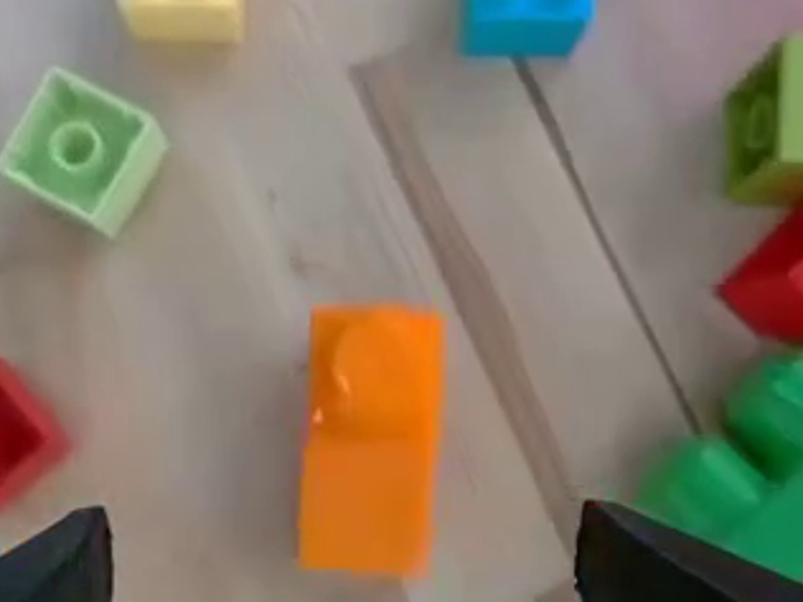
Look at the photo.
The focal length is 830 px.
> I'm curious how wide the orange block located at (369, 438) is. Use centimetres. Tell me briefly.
The estimated width of the orange block located at (369, 438) is 2.9 cm.
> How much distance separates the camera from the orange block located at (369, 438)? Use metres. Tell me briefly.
The range from the camera to the orange block located at (369, 438) is 0.185 m.
